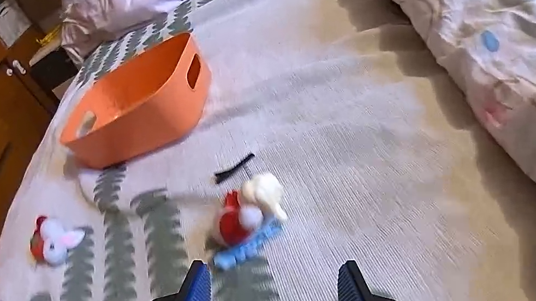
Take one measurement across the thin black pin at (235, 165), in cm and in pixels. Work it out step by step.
Physical size ≈ 4.0 cm
Edges: (214, 180), (253, 154)
Apparent size = √((253 − 214)² + (180 − 154)²) = 47 px
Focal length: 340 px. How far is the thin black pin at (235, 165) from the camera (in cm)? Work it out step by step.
Depth = focal length × physical size ÷ apparent size = 340 × 4.0 ÷ 47 = 28.9 cm
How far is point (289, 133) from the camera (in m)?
0.31
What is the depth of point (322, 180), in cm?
26.6
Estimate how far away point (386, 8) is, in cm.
39.2
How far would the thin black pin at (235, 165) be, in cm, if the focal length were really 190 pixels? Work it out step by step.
Depth = focal length × physical size ÷ apparent size = 190 × 4.0 ÷ 47 = 16.2 cm
